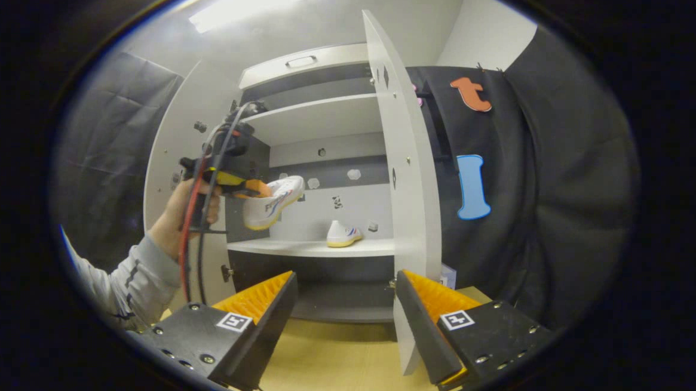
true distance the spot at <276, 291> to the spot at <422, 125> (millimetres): 199
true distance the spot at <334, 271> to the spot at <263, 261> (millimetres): 289
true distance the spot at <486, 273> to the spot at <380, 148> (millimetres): 840
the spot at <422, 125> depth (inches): 6
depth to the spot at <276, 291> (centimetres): 11
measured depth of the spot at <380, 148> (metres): 0.72
